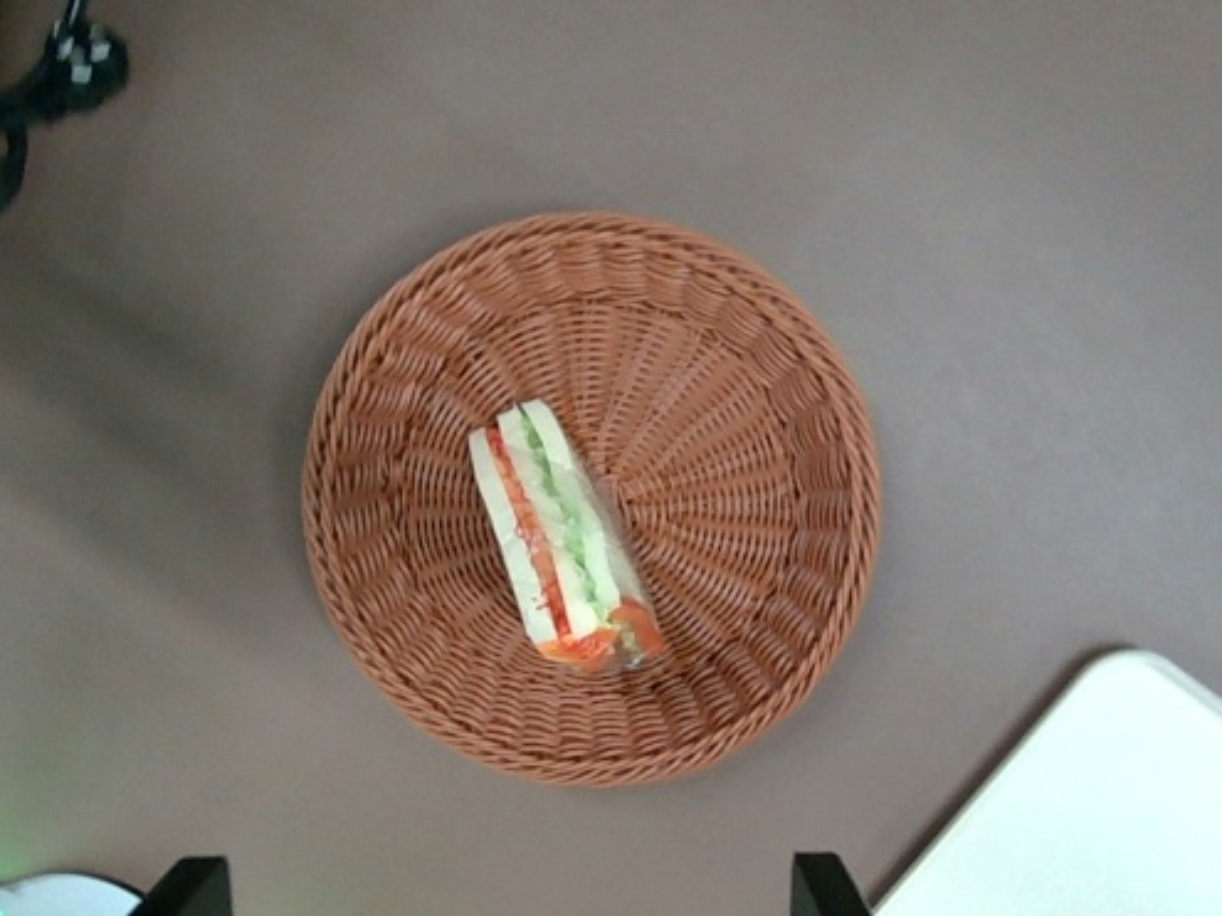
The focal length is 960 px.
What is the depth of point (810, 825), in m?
0.578
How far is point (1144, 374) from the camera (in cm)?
51.2
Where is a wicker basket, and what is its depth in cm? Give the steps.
Position in the image: (702, 391)
Edge pixels: (304, 498), (877, 498)
Apparent size = 877 - 304 = 573 px
Physical size ≈ 28.9 cm
Depth = focal length · physical size / apparent size = 960 · 28.9 / 573 = 48.4 cm
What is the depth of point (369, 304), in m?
0.519
